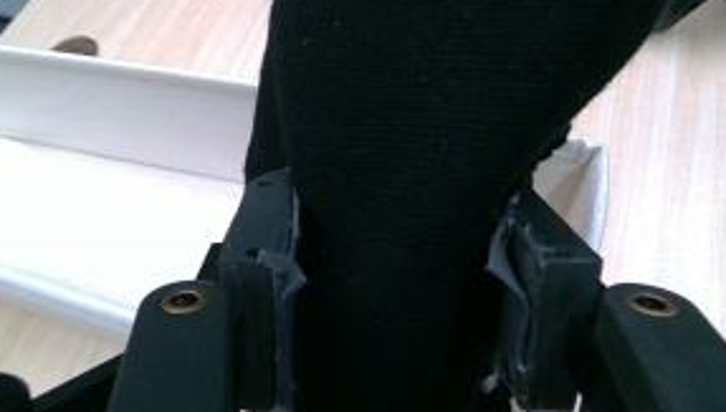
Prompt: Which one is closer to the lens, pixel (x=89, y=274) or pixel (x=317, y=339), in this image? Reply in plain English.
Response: Of pixel (x=89, y=274) and pixel (x=317, y=339), the lower depth value goes to pixel (x=317, y=339).

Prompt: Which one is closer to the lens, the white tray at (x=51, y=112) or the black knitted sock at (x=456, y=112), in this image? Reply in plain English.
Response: Of the white tray at (x=51, y=112) and the black knitted sock at (x=456, y=112), the lower depth value goes to the black knitted sock.

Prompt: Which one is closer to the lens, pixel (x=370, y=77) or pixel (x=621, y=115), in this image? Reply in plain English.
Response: Of pixel (x=370, y=77) and pixel (x=621, y=115), the lower depth value goes to pixel (x=370, y=77).

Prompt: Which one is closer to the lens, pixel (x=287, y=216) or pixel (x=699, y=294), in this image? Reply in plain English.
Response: Of pixel (x=287, y=216) and pixel (x=699, y=294), the lower depth value goes to pixel (x=287, y=216).

